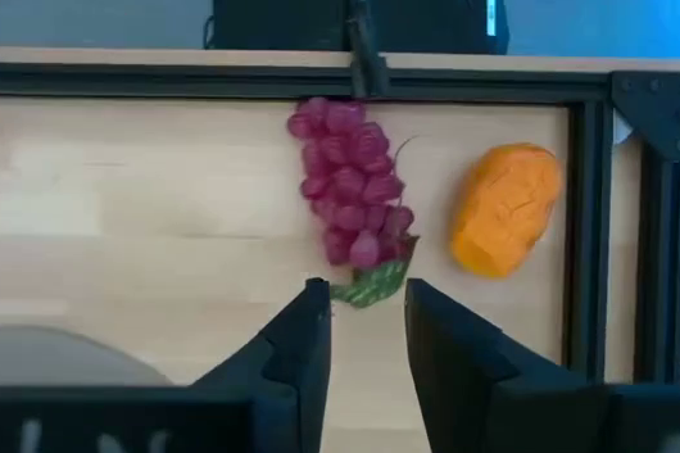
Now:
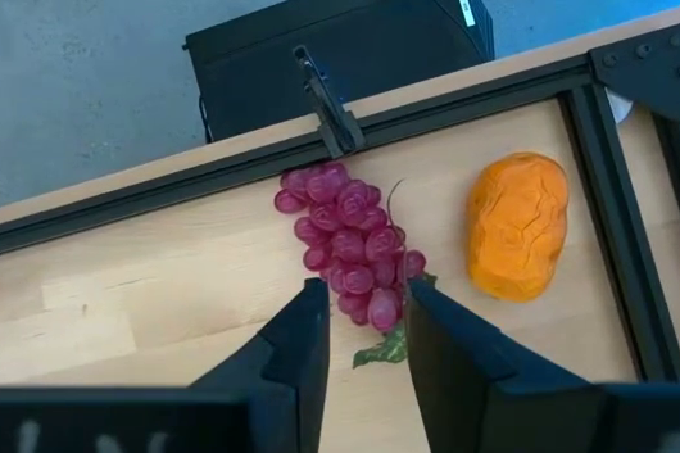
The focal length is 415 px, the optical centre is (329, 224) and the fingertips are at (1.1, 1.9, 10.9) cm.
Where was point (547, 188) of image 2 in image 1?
[544, 179]
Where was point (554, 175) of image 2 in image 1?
[554, 170]
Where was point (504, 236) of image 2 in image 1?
[494, 212]
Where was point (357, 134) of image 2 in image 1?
[385, 82]
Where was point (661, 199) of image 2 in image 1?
[626, 224]
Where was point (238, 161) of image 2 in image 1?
[258, 73]
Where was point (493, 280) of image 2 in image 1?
[473, 250]
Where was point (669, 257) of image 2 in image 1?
[618, 274]
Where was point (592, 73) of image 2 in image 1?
[607, 93]
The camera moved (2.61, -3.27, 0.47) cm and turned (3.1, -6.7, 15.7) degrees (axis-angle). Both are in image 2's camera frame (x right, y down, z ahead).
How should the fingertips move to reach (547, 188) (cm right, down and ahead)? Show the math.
In image 1: (544, 179)
Lens distortion: small
Corrected for the turn = (544, 179) rotated by (-3.1, 6.7, -15.7) degrees = (588, 132)
Parallax in y = 132 − 188 = -56 px
Pixels from centre = 132 − 224 = -92 px
Depth = (focal length × move down − pixels from centre × move ahead) / parallax = (415 × (-3.27) − (-92) × 0.47) / (-56) = (-1357.05 − (-43.24)) / (-56) = -1313.81 / (-56) = 23.5 cm
Right of the camera = (x − centre x) × depth / focal length = (547 − 329) × 23.5 / 415 = 12.3 cm
Down from the camera = (y − centre y) × depth / focal length = (188 − 224) × 23.5 / 415 = -2.0 cm
From the fingertips = (right, down, depth) − fingertips = (12.3, -2.0, 23.5) − (1.1, 1.9, 10.9) = (11.2, -3.9, 12.6) cm
Between the fingers? no
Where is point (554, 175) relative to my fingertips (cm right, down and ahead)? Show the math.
In image 1: (554, 170)
Lens distortion: small
Corrected for the turn = (554, 170) rotated by (-3.1, 6.7, -15.7) degrees = (596, 120)
Parallax in y = 120 − 175 = -55 px
Pixels from centre = 120 − 224 = -104 px
Depth = (focal length × move down − pixels from centre × move ahead) / parallax = (415 × (-3.27) − (-104) × 0.47) / (-55) = (-1357.05 − (-48.88)) / (-55) = -1308.17 / (-55) = 23.8 cm
Right of the camera = (x − centre x) × depth / focal length = (554 − 329) × 23.8 / 415 = 12.9 cm
Down from the camera = (y − centre y) × depth / focal length = (175 − 224) × 23.8 / 415 = -2.8 cm
From the fingertips = (right, down, depth) − fingertips = (12.9, -2.8, 23.8) − (1.1, 1.9, 10.9) = (11.8, -4.7, 12.9) cm
Between the fingers? no
